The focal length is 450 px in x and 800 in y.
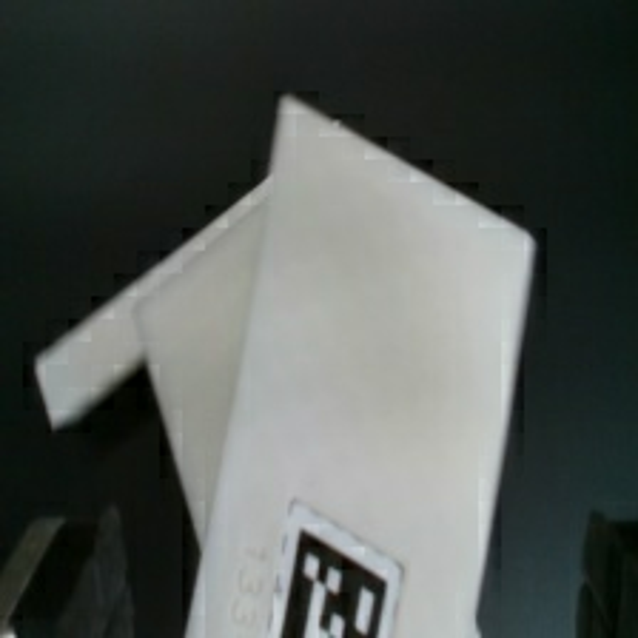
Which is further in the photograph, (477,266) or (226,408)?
(226,408)

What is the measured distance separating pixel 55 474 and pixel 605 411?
29.4cm

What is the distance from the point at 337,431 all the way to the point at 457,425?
0.027 meters

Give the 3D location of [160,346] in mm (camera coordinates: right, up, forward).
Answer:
(-45, -5, 125)

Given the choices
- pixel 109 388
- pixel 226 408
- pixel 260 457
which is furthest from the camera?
pixel 109 388

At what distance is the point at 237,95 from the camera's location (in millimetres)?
253

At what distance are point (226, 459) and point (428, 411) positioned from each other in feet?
0.145

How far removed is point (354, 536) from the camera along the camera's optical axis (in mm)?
97

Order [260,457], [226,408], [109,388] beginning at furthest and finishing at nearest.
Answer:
[109,388]
[226,408]
[260,457]

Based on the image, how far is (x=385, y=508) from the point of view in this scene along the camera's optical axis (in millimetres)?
98

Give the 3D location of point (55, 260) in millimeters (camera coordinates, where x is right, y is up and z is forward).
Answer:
(-146, 16, 246)

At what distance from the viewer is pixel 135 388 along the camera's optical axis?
0.245m

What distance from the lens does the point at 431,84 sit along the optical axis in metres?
0.234

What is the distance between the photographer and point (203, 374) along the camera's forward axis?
0.412 feet

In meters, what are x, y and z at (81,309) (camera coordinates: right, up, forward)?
(-0.132, 0.001, 0.246)

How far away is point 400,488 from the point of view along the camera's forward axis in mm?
98

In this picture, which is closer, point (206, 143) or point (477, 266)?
point (477, 266)

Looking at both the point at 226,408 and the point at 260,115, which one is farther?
the point at 260,115

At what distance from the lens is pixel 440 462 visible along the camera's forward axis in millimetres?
99

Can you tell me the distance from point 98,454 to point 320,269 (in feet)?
0.657

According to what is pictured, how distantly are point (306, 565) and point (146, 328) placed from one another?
0.060 meters

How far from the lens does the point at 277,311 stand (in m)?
0.096

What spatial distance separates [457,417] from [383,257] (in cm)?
2.6
